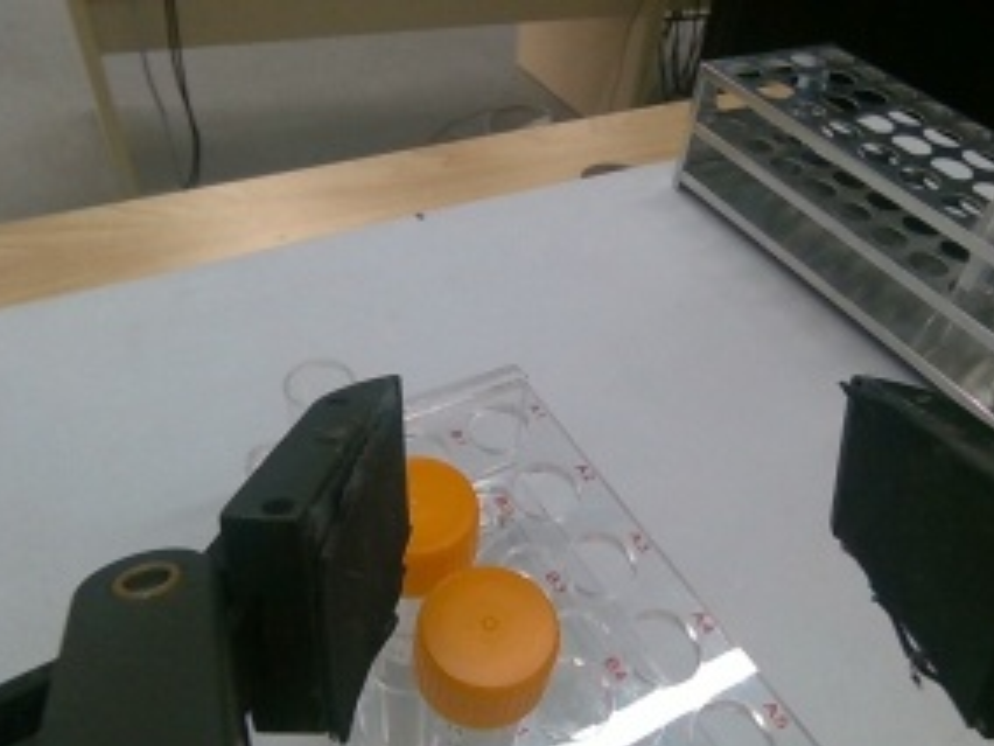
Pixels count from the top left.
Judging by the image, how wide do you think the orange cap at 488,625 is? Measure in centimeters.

2.0 cm

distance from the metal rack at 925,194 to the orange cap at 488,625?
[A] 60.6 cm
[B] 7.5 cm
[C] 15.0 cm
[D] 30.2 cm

D

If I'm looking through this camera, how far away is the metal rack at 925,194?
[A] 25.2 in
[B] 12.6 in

B

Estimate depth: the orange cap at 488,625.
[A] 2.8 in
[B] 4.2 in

B

